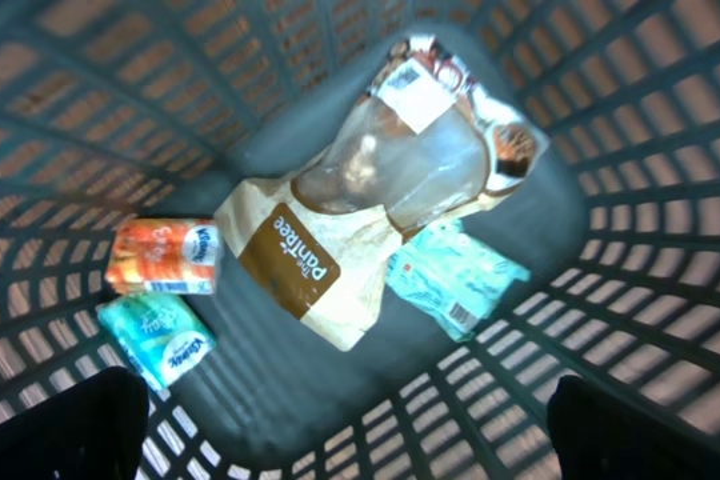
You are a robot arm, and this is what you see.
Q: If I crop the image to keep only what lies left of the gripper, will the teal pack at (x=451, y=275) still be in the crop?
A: no
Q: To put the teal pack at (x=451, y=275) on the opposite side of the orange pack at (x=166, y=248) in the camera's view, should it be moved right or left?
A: left
